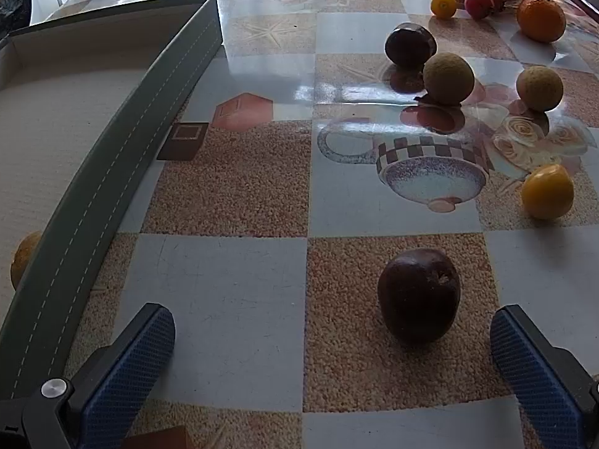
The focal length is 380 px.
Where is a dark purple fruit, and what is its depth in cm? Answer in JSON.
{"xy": [419, 295], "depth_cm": 9.8}
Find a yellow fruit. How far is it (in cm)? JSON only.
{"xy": [548, 190], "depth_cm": 12.6}
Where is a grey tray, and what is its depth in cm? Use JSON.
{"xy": [130, 147], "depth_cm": 13.7}
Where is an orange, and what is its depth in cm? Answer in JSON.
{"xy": [541, 18], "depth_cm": 22.1}
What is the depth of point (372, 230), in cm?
13.7
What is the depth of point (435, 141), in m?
0.165
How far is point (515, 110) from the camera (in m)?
0.182
